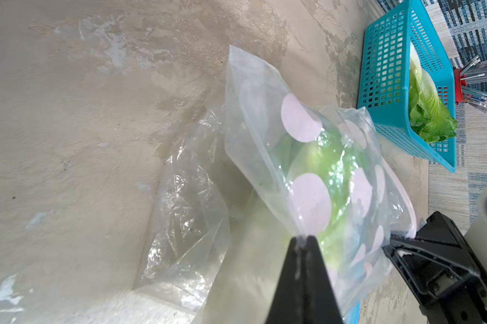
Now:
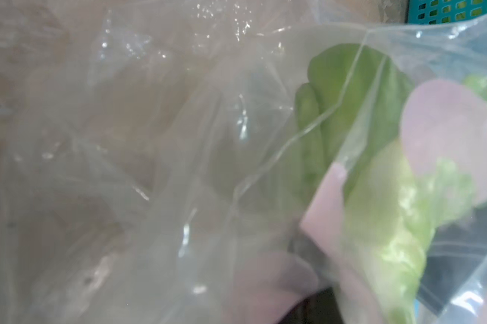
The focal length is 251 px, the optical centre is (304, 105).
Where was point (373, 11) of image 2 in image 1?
[332, 98]
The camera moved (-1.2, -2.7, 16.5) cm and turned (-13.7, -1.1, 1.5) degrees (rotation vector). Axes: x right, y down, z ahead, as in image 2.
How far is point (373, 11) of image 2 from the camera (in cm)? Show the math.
Same point in image 1: (332, 98)
Lens distortion: small, but non-square pixels can throw off triangulation
Estimated depth ≈ 23.6 cm
